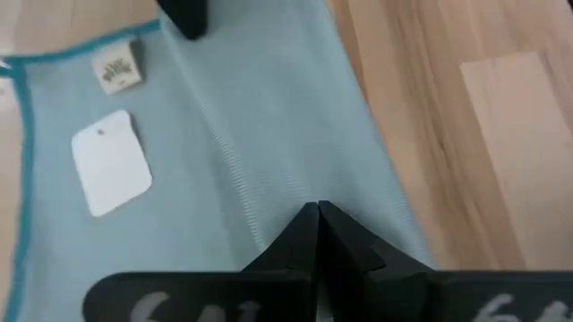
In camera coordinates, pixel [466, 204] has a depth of 4.5 inches.
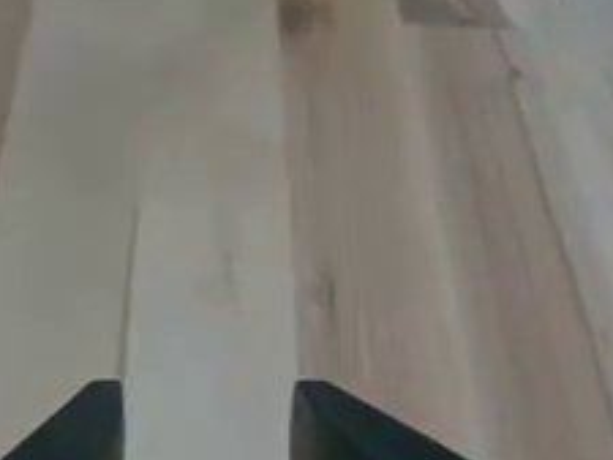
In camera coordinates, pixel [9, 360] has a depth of 8.4 inches.
